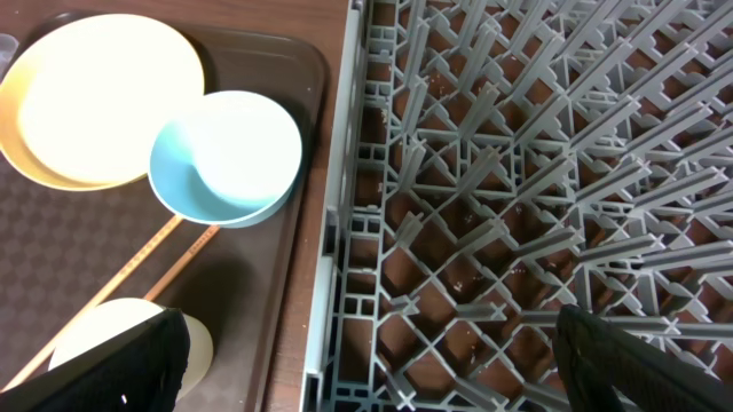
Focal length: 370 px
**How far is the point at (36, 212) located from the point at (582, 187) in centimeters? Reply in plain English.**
Straight-line distance, the point at (36, 212) to the point at (582, 187): 49.0 centimetres.

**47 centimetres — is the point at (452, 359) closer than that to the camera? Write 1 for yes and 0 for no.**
1

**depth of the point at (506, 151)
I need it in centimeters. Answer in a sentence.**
The point at (506, 151) lies at roughly 33.8 centimetres from the camera.

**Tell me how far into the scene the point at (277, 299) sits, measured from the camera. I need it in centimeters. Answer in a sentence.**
Looking through the camera, the point at (277, 299) is about 30.9 centimetres away.

